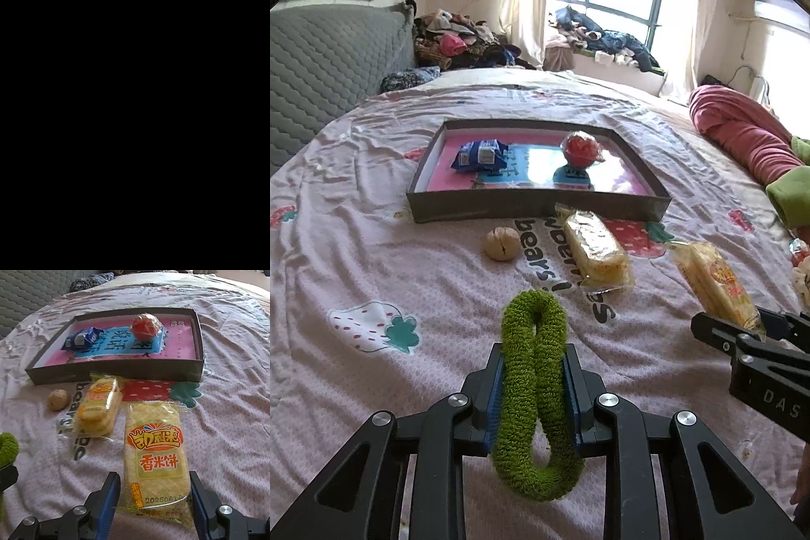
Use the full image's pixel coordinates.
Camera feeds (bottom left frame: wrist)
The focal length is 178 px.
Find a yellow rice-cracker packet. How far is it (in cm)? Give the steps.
Position in the image: (155, 454)
Endpoints: (124, 466), (186, 463)
Apparent size = sqrt((186 - 124)^2 + (466 - 463)^2) = 62 px
Actual size: about 3.8 cm
Distance = focal length * actual size / apparent size = 178 * 3.8 / 62 = 10.9 cm
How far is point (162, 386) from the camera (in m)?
0.233
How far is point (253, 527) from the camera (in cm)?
6.3
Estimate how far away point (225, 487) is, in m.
0.144
